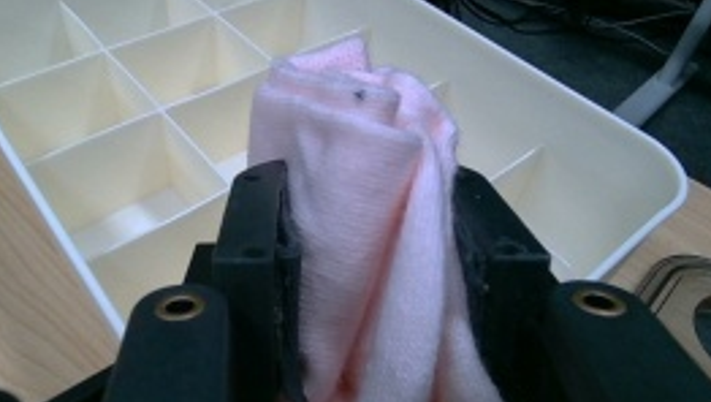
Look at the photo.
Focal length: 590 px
Prompt: what's the gap in depth from the spot at (x=50, y=264) to the spot at (x=614, y=20)
Response: 147.6 centimetres

Prompt: What is the Euclidean distance between the spot at (x=115, y=172) and the spot at (x=614, y=20)?
Response: 177.4 centimetres

Prompt: What's the depth to the spot at (x=533, y=71)?
Response: 25.8 centimetres

Prompt: I want to know how far the spot at (x=367, y=25) is from the camera.
Response: 31.3 centimetres

Prompt: Depth of the spot at (x=115, y=172) from the viewer?
Response: 25.4 centimetres

Prompt: For this image, determine the depth of the spot at (x=690, y=99).
Response: 157.3 centimetres

Prompt: How far do you reckon the spot at (x=690, y=99) is from the spot at (x=533, y=71)?
Response: 154.4 centimetres

